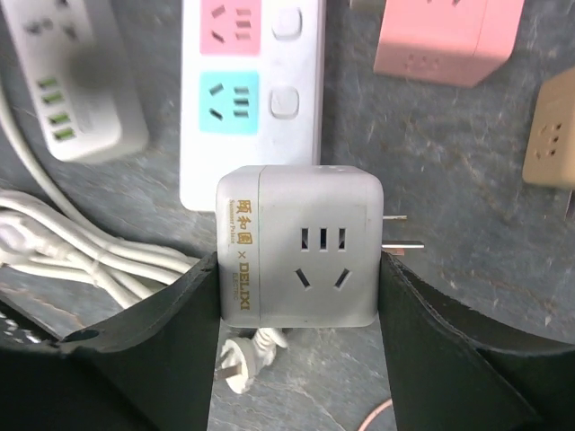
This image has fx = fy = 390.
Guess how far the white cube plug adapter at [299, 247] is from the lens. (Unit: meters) Roughly 0.13 m
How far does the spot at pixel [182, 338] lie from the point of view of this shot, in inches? Roughly 4 in
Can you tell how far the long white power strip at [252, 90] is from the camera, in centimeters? Roughly 21 cm
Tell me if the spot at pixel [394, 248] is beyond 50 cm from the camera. Nope
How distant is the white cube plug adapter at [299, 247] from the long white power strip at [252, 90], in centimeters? Roughly 12 cm
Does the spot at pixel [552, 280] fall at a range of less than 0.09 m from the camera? Nope
